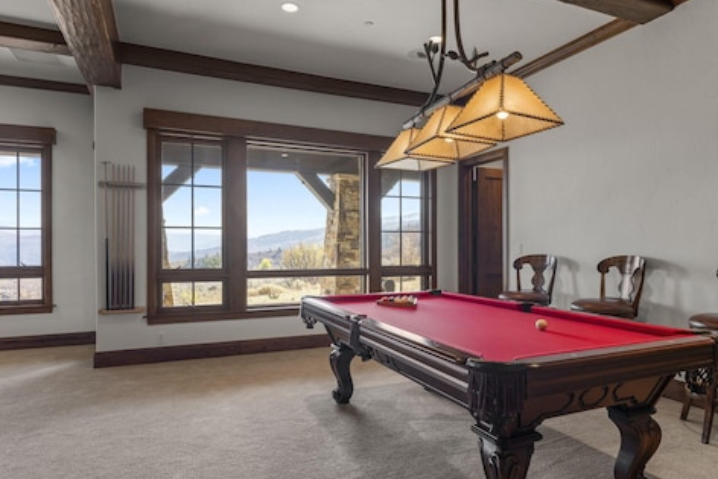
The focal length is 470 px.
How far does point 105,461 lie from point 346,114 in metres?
4.19

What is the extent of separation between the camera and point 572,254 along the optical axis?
429 cm

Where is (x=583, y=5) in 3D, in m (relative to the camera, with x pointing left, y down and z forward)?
(-1.60, -1.66, 3.31)

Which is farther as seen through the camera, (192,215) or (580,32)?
(192,215)

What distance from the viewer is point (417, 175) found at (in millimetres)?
5949

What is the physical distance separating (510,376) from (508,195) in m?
3.98

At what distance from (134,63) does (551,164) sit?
4115mm

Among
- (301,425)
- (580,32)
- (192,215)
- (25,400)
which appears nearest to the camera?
(301,425)

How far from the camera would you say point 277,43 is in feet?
14.5

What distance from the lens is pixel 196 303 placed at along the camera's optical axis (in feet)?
16.1

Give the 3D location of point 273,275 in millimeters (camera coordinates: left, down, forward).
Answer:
(951, 414, 5218)

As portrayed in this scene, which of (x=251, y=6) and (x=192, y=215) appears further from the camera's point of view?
(x=192, y=215)

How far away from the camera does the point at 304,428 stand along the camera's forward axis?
2.82 meters

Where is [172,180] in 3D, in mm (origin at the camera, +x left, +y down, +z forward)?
(1899, -600, 4871)

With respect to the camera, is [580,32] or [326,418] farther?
[580,32]

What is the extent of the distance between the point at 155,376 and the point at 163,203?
1.74 meters

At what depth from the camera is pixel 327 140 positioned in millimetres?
5333

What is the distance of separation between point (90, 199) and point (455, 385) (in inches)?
210

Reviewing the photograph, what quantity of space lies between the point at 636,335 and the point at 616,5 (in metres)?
2.58

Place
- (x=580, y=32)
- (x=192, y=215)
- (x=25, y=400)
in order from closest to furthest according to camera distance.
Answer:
(x=25, y=400), (x=580, y=32), (x=192, y=215)

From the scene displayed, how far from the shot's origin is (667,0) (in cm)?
342

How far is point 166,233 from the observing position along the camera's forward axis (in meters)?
4.81

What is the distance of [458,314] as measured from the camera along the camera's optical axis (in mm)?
2761
